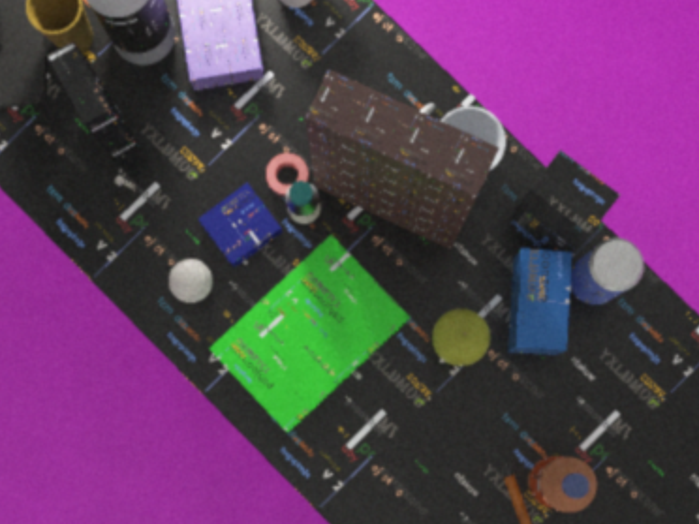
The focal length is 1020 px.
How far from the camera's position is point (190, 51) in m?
1.388

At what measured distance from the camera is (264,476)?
2018mm

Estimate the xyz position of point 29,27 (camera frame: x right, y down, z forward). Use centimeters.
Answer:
(-44.0, -31.9, 142.6)

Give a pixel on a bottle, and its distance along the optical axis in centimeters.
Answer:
(562, 483), 119.1 centimeters

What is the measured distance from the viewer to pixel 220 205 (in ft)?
4.466

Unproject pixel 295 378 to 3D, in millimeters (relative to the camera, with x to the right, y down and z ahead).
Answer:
(-71, 154, 1330)

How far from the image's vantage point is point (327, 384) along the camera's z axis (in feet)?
4.358

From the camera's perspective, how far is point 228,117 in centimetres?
141.2

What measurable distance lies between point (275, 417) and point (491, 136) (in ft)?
1.517

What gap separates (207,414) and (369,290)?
2.646ft

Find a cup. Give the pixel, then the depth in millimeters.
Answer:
(59,12), 1406 millimeters

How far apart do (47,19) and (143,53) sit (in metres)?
0.137

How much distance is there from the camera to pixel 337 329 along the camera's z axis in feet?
4.401

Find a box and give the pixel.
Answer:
(395,158)

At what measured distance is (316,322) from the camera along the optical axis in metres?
1.343

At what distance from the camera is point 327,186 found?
1.360 meters

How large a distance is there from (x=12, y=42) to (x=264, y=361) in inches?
22.11
